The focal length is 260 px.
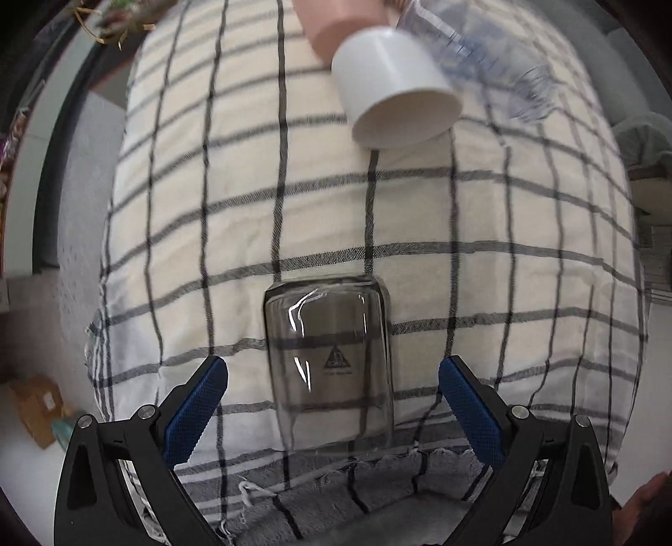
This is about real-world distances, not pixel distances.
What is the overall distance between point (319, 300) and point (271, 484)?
321 mm

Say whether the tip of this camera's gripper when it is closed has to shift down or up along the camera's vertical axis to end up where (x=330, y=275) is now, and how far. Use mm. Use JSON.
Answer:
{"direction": "up", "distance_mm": 41}

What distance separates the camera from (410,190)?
6.17 inches

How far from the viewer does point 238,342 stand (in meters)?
0.173

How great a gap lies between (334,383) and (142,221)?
201mm

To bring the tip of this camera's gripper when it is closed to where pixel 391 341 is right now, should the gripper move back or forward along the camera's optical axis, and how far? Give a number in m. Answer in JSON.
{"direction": "forward", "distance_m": 0.037}

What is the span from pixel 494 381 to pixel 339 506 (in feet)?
1.055

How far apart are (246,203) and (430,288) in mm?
137

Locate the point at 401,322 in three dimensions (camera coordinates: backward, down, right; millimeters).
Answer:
(-166, 25, 45)

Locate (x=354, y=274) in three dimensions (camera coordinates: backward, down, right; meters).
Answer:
(-0.165, -0.007, 0.013)

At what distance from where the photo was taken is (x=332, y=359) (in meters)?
0.170

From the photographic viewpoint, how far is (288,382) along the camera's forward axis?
0.173m

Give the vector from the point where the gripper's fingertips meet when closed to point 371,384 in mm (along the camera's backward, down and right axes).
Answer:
(-41, 35, 27)

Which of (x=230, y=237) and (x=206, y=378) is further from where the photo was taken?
(x=230, y=237)

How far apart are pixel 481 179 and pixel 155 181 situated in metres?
0.253

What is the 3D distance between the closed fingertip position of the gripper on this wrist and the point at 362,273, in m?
0.057

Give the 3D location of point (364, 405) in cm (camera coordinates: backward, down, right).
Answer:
(-17.3, 8.8, 2.3)

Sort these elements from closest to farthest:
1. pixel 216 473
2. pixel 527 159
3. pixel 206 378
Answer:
pixel 206 378 < pixel 527 159 < pixel 216 473

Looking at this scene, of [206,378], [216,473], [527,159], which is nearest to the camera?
[206,378]

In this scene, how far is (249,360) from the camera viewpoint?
174mm

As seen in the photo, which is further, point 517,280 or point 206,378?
point 517,280

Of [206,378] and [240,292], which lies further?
[240,292]

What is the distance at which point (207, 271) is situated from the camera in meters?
0.170

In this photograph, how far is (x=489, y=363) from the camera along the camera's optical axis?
167mm

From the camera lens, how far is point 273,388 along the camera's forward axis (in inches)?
6.88

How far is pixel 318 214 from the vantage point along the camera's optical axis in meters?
0.162

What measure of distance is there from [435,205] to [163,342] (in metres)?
0.232
